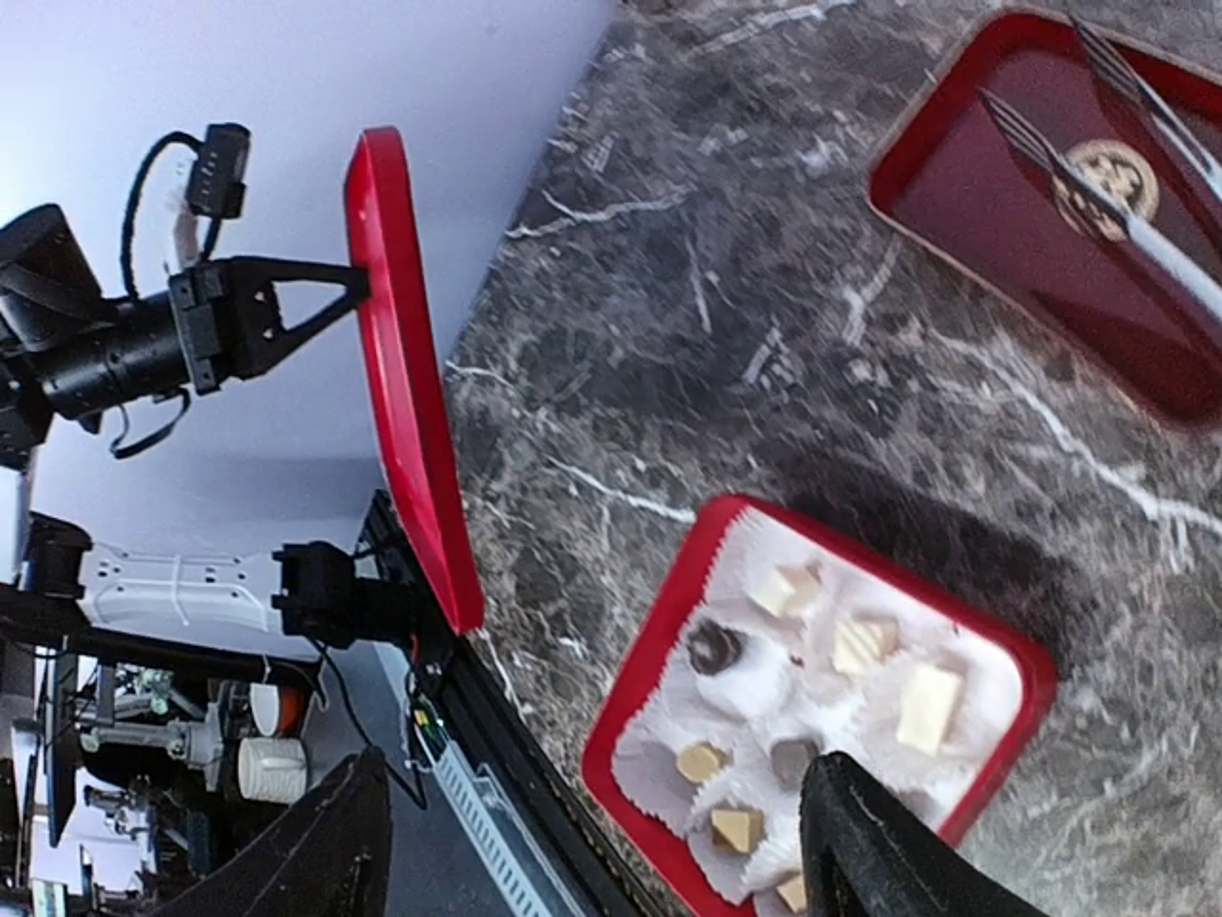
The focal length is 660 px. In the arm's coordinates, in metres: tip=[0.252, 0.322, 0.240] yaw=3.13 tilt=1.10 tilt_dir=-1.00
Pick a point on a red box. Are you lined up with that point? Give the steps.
Red box: pixel (680, 593)
Spot straight below the gripper: (979, 714)
Error right in the picture: about -0.141 m
Error up in the picture: about 0.077 m
Picture right, in the arm's axes = (cos(yaw), sin(yaw)) = (cos(3.13), sin(3.13)) = (-1.000, 0.012)
Picture up, in the arm's axes = (-sin(yaw), cos(yaw)) = (-0.012, -1.000)
Move = error right * picture right + error up * picture up = -0.141 * (-1.000, 0.012) + 0.077 * (-0.012, -1.000) = (0.140, -0.079) m
New position = tip + move = (0.252, 0.322) + (0.140, -0.079) = (0.392, 0.243) m
Length of the move = sqrt(0.140^2 + (-0.079)^2) = 0.161 m
Lined up (within 0.02 m)? 0.161 >= 0.02, so no
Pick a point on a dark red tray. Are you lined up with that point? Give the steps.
Dark red tray: pixel (948, 182)
Spot straight below the gripper: (979, 714)
Error right in the picture: about 0.049 m, after correcting for the viewing angle (in raw pixels, the point is left of the landing spot)
Error up in the picture: about 0.271 m
Picture right, in the arm's axes = (cos(yaw), sin(yaw)) = (cos(3.13), sin(3.13)) = (-1.000, 0.012)
Picture up, in the arm's axes = (-sin(yaw), cos(yaw)) = (-0.012, -1.000)
Move = error right * picture right + error up * picture up = 0.049 * (-1.000, 0.012) + 0.271 * (-0.012, -1.000) = (-0.052, -0.270) m
New position = tip + move = (0.252, 0.322) + (-0.052, -0.270) = (0.200, 0.052) m
Length of the move = sqrt((-0.052)^2 + (-0.270)^2) = 0.275 m
Lined up (within 0.02 m)? 0.275 >= 0.02, so no
